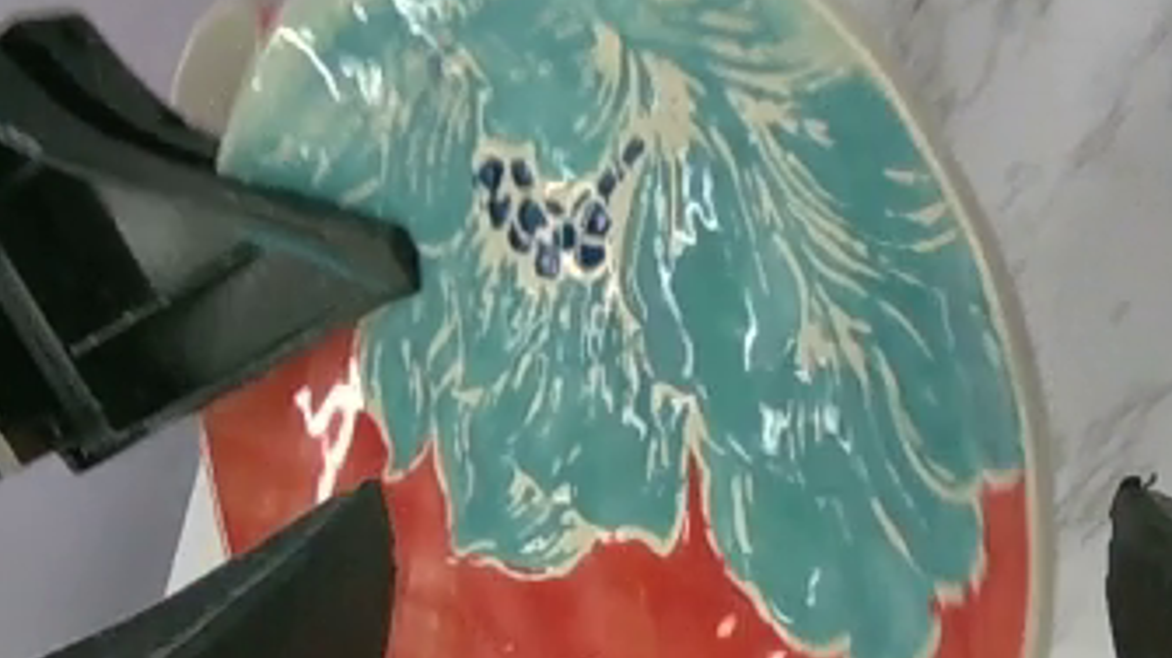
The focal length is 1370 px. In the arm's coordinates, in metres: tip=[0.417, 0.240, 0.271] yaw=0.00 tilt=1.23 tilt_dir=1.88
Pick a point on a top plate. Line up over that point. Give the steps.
Top plate: pixel (697, 400)
Where the gripper would land: (1019, 554)
Error right in the image ~ -0.067 m
Error up in the image ~ 0.032 m
Image right, in the arm's axes = (cos(yaw), sin(yaw)) = (cos(0.00), sin(0.00)) = (1.000, 0.000)
Image up, in the arm's axes = (-sin(yaw), cos(yaw)) = (0.000, 1.000)
Move = error right * image right + error up * image up = -0.067 * (1.000, 0.000) + 0.032 * (0.000, 1.000) = (-0.067, 0.032) m
Target = tip + move = (0.417, 0.240) + (-0.067, 0.032) = (0.350, 0.272) m
Distance to move = sqrt((-0.067)**2 + 0.032**2) = 0.074 m
Already lined up (within 0.02 m)? 0.074 >= 0.02, so no
